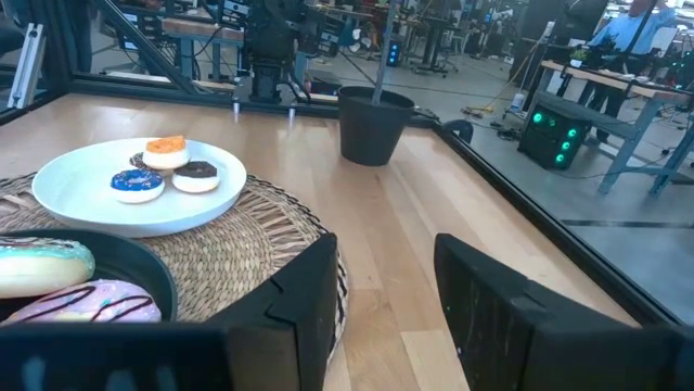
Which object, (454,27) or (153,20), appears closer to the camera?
(153,20)

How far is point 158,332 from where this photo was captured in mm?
35

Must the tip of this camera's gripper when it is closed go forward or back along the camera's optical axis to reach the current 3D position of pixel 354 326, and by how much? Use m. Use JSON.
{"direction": "forward", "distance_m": 0.169}

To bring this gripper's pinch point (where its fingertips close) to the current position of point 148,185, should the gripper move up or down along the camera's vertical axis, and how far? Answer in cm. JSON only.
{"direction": "up", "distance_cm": 3.0}

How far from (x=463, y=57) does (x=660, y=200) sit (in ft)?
8.567

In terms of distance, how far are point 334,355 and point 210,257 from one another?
140mm

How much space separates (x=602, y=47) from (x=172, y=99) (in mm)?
3848

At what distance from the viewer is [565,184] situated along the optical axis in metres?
3.142

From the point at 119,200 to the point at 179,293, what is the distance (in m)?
0.150

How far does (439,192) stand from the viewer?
1.685 ft

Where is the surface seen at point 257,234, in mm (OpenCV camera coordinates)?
(-89, 37, 352)

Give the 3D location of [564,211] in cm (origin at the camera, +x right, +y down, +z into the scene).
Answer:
(164.8, 11.1, 266.1)

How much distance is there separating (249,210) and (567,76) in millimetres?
4178

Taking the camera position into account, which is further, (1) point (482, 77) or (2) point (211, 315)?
(1) point (482, 77)

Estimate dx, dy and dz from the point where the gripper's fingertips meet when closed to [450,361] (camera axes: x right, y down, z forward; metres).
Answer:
(0.067, 0.105, 0.155)

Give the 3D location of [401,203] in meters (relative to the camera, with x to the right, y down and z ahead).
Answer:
(0.072, 0.009, 0.466)

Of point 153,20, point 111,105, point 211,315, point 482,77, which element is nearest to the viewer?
point 211,315

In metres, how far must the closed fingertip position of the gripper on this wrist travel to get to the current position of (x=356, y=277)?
0.225

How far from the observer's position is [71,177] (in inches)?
14.45

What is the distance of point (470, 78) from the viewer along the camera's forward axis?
4.437 meters

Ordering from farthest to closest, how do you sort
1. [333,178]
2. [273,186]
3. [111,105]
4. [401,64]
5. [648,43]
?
[401,64] → [648,43] → [111,105] → [333,178] → [273,186]

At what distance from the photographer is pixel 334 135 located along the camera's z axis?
2.151 ft

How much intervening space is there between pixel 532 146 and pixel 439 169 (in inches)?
141.88

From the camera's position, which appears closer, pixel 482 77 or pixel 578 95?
pixel 578 95

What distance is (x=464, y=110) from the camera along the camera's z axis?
4056mm

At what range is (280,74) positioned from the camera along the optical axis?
69.1 centimetres

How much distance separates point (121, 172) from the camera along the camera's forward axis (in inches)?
14.32
